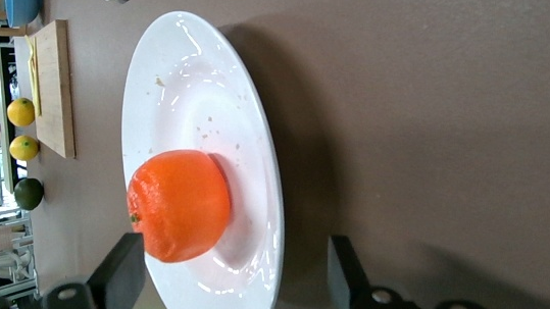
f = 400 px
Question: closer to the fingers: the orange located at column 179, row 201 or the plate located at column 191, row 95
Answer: the orange

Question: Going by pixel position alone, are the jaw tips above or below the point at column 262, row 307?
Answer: above

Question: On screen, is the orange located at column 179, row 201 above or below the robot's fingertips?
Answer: above

